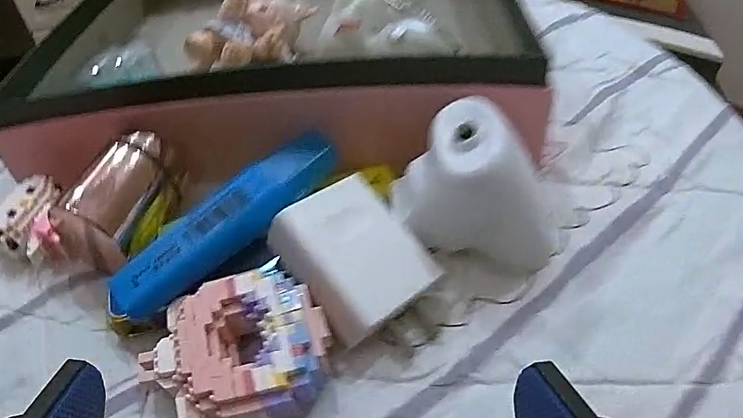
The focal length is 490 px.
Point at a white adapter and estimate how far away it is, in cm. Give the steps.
Location: (352, 259)
Edge pixels: (309, 196), (398, 316)
Apparent span = sqrt((398 - 309)^2 + (316 - 196)^2) = 149 px
Actual span: about 5.1 cm
Depth = focal length * actual span / apparent span = 490 * 5.1 / 149 = 16.8 cm
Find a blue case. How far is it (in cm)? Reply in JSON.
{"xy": [221, 227], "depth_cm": 17.8}
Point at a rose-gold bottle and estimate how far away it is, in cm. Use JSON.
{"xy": [121, 179], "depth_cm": 19.4}
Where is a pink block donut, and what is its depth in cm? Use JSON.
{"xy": [245, 355], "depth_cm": 15.6}
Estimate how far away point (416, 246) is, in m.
0.17
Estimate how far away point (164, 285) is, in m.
0.17
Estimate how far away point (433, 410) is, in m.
0.15
